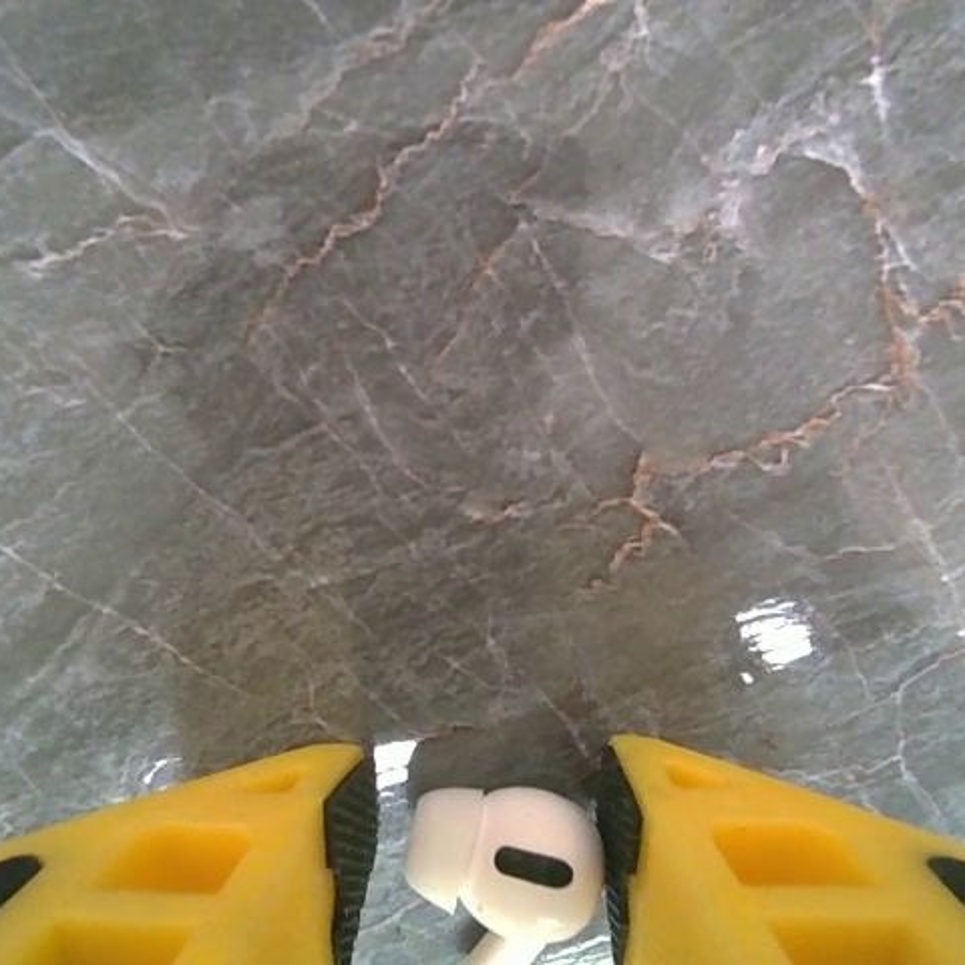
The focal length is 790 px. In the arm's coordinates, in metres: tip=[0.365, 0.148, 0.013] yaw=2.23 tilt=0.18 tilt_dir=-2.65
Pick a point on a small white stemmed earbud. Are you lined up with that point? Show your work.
Small white stemmed earbud: pixel (515, 853)
Spot straight below the gripper: (483, 771)
Error right in the picture ≈ 0.004 m
Error up in the picture ≈ -0.003 m
Picture right, in the arm's axes = (cos(yaw), sin(yaw)) = (cos(2.23), sin(2.23)) = (-0.612, 0.790)
Picture up, in the arm's axes = (-sin(yaw), cos(yaw)) = (-0.790, -0.612)
Move = error right × picture right + error up × picture up = 0.004 × (-0.612, 0.790) + (-0.003) × (-0.790, -0.612) = (0.000, 0.005) m
Goal = tip + move = (0.365, 0.148) + (0.000, 0.005) = (0.365, 0.153) m
Distance to move = √(0.000² + 0.005²) = 0.005 m
Lined up (within 0.02 m)? 0.005 < 0.02, so yes
